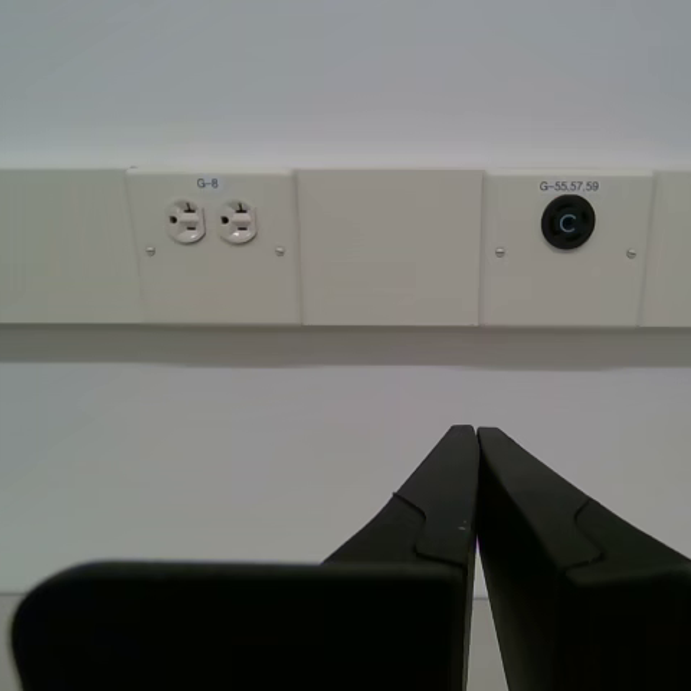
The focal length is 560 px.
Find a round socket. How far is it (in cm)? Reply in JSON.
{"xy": [567, 219], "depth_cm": 42.9}
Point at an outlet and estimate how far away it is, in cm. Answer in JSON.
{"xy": [183, 215], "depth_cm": 42.6}
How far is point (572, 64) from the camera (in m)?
0.436
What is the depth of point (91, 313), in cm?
45.3
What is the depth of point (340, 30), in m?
0.427
